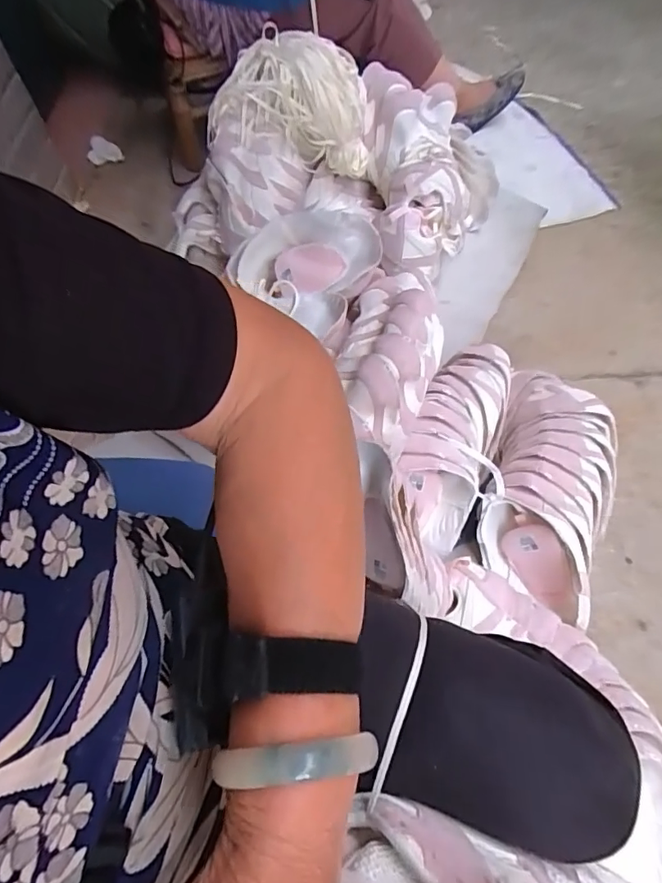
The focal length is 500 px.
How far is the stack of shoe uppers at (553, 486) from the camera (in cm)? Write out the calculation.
Opposite edges: (514, 372), (585, 629)
Physical span ≈ 39.9 cm
Apparent span = √((585 − 514)² + (629 − 372)²) = 267 px
Depth = focal length × physical span / apparent span = 500 × 39.9 / 267 = 74.7 cm
